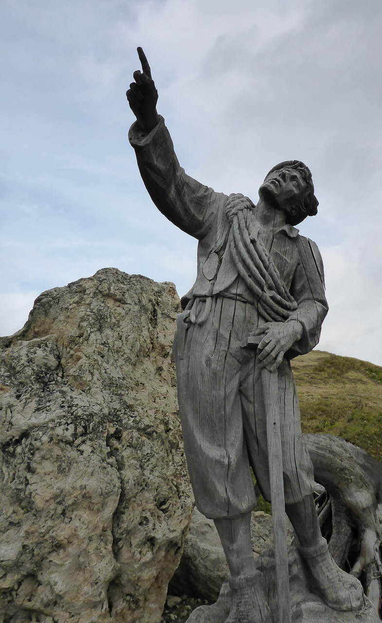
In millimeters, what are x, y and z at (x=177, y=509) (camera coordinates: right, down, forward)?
(-117, 1707, 4012)

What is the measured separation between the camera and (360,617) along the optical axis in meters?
2.57

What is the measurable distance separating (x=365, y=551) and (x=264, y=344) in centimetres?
296

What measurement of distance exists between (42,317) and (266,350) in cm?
274

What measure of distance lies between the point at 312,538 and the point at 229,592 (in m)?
0.57

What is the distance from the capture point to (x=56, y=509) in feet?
11.2

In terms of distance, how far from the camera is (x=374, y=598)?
3.95m

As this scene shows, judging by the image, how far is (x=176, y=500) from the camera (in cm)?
405

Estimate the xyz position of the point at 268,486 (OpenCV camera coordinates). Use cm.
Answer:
(44, 99, 262)

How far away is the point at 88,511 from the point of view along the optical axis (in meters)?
3.49

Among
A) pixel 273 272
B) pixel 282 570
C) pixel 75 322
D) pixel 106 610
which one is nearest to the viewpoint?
pixel 282 570

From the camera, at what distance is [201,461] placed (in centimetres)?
254

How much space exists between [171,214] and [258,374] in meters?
1.09

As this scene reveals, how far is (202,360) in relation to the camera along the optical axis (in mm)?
2613

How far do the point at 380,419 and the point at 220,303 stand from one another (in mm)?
4435

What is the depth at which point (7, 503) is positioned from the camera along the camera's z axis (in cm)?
340

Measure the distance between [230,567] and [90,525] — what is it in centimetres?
133

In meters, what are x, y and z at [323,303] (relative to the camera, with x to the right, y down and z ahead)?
(0.80, -0.05, 2.82)

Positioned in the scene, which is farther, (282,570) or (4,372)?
(4,372)

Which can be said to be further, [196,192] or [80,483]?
[80,483]

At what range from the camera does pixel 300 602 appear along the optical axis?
2660 millimetres

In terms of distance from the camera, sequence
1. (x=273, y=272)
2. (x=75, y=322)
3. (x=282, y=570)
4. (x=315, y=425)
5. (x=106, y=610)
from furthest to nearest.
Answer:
1. (x=315, y=425)
2. (x=75, y=322)
3. (x=106, y=610)
4. (x=273, y=272)
5. (x=282, y=570)
